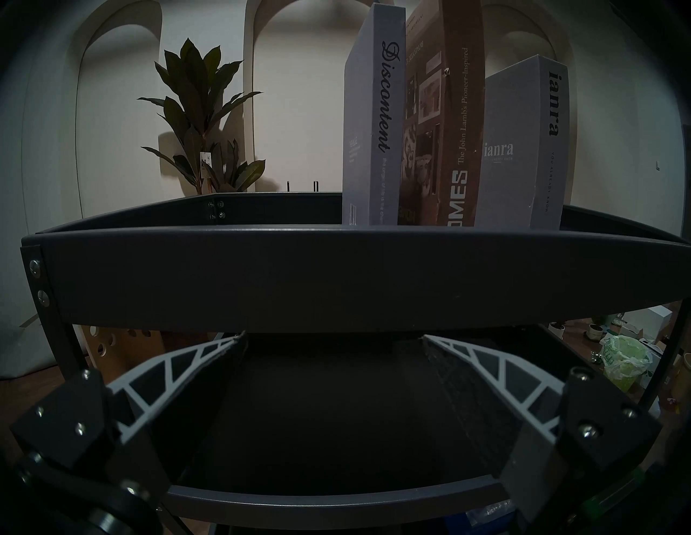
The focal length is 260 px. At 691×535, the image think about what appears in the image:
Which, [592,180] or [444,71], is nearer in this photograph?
[444,71]

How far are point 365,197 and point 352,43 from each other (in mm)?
1662

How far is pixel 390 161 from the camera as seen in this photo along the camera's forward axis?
0.777ft

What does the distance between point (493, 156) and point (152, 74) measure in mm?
1972

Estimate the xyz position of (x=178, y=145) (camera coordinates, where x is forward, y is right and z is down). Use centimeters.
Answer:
(130.1, -87.4, -65.1)

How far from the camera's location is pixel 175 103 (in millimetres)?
1026

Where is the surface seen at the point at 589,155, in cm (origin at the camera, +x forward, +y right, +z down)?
(145.8, 170.5, -75.9)

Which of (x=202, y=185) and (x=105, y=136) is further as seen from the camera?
(x=105, y=136)

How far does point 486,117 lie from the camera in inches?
12.43

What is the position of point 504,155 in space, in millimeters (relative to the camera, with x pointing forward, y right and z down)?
(290, 196, -132)

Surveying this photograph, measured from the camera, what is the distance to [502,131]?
287 millimetres

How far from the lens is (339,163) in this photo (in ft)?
5.19

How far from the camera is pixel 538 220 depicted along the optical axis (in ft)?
0.84

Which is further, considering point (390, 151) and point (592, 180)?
point (592, 180)

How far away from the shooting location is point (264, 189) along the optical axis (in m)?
1.60

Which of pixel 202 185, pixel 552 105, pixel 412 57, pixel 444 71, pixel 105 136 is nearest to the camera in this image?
pixel 444 71

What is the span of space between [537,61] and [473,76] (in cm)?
9.1

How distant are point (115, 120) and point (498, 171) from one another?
2.11 meters

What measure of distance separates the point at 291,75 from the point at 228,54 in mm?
373

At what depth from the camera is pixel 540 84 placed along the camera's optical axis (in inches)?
8.41

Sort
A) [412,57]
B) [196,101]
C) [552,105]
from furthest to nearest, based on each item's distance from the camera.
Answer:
[196,101], [412,57], [552,105]

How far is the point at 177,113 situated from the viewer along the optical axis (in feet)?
3.48

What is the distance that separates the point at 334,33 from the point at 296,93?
429 millimetres
